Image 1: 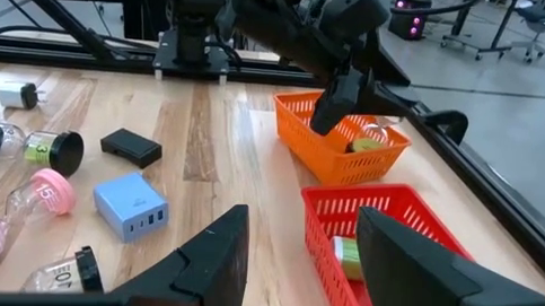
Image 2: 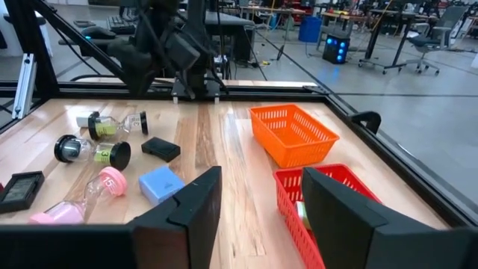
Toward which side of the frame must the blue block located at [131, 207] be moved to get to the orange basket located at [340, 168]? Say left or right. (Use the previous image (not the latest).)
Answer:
Right.
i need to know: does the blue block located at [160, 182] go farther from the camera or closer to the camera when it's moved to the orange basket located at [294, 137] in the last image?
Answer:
Farther.
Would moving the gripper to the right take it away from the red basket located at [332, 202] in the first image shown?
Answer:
No.
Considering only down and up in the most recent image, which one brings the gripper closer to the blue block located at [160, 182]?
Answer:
Down.
